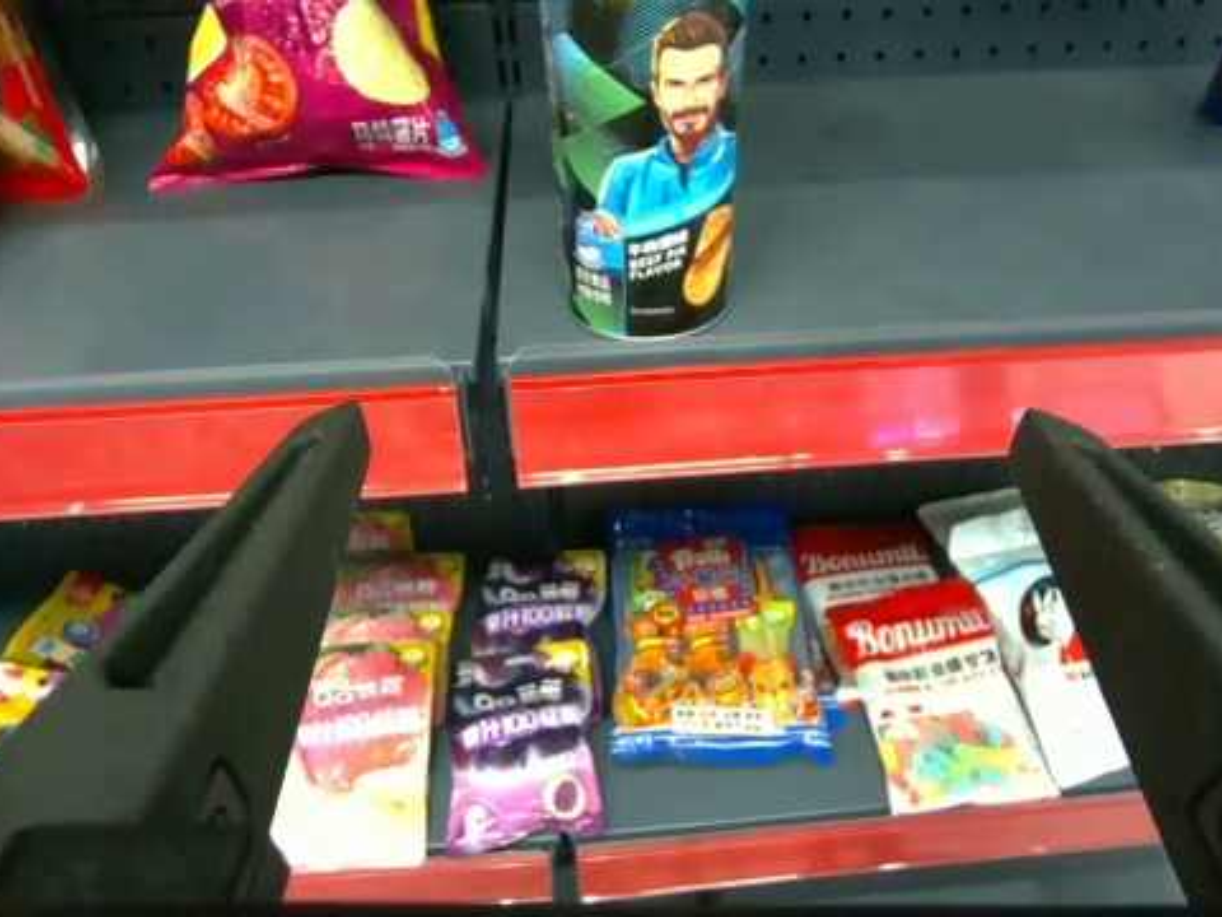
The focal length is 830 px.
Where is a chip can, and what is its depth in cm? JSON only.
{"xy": [642, 54], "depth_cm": 24.0}
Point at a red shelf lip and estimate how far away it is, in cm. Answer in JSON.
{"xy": [630, 424], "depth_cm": 29.9}
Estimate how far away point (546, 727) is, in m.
0.62
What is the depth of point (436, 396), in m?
0.29
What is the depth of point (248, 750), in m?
0.08
